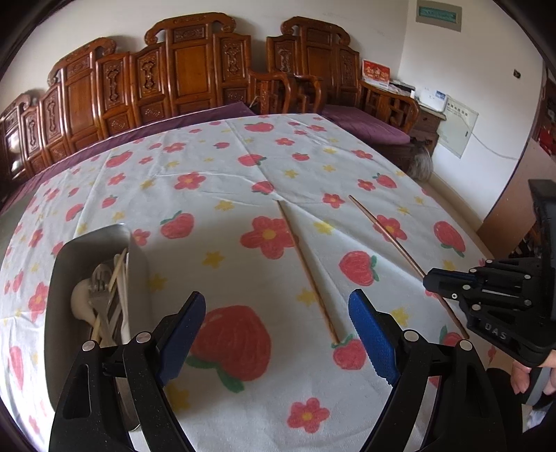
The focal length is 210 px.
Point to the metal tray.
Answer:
(62,313)

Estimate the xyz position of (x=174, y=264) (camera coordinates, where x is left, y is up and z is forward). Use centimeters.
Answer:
(12.0, -3.3, 22.7)

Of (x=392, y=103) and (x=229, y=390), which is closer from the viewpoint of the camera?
(x=229, y=390)

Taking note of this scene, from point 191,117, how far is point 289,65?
2.267ft

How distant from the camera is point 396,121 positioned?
104.1 centimetres

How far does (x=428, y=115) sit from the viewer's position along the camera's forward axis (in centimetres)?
106.5

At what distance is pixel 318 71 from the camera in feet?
3.52

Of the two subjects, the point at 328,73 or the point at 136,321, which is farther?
the point at 328,73

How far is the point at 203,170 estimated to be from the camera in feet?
1.18

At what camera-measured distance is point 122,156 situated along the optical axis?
1.347 ft

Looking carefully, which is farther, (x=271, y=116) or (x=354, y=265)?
(x=271, y=116)

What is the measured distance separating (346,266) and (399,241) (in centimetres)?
10.4

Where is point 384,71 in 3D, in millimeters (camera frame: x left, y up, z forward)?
(-835, 1294, 1141)

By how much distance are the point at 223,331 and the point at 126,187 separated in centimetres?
33.1

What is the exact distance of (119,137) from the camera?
2.582ft

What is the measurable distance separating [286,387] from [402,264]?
0.682 ft

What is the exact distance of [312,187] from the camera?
0.34 meters

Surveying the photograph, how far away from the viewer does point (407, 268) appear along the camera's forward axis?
242mm
